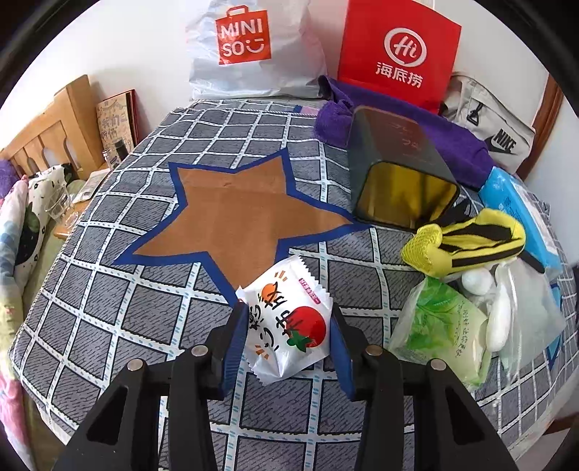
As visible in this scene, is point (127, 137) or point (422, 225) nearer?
point (422, 225)

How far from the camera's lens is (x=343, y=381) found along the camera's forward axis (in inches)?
2.93

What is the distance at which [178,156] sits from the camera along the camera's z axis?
0.689 ft

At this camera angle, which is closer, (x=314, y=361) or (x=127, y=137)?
(x=314, y=361)

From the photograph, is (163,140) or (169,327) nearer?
(169,327)

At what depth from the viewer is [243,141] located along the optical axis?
0.769 ft

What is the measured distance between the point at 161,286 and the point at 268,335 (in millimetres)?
80

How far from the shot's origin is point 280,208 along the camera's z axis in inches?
6.90

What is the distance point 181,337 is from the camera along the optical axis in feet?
0.379

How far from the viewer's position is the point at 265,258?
0.148 metres

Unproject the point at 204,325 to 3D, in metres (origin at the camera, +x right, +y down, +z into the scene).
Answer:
(-0.049, 0.044, 0.121)

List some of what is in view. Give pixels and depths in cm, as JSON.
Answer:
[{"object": "checked bedcover", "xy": [119, 297], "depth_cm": 12.0}, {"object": "dark tin", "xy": [401, 184], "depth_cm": 13.8}, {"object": "green packet", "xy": [438, 333], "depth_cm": 10.1}, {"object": "white snack packet", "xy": [286, 326], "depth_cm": 10.8}]

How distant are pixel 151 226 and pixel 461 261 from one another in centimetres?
21.8

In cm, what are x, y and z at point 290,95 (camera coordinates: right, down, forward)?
(0.7, -27.4, 32.2)

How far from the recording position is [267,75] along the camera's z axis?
0.893 ft

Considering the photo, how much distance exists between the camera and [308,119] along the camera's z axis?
277 millimetres

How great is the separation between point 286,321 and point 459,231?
15.0cm

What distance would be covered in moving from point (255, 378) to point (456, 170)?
32.3 cm
